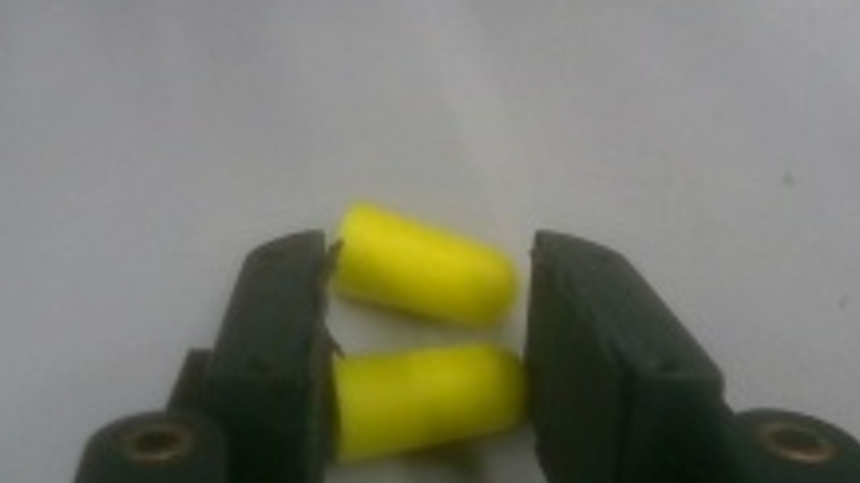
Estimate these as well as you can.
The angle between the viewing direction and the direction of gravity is 32 deg.
